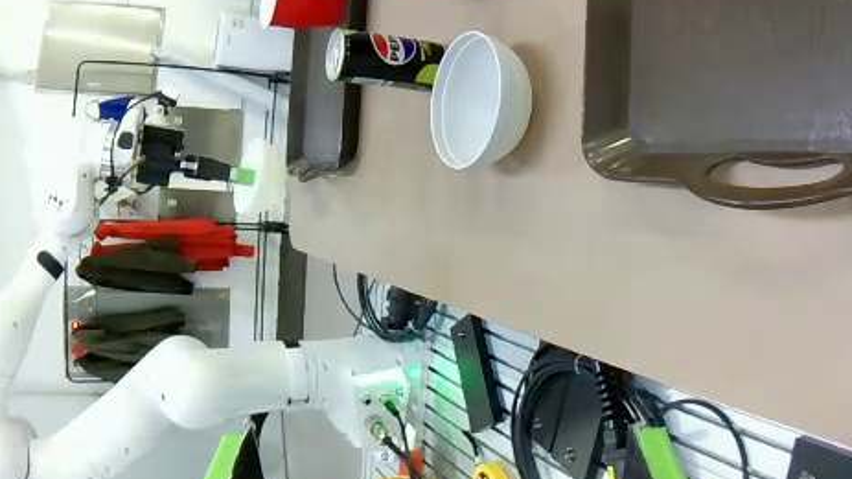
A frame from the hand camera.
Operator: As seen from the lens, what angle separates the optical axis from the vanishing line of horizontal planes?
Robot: 27 deg.
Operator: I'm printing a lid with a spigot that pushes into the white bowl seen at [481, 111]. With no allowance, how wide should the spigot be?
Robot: 4.3 inches.
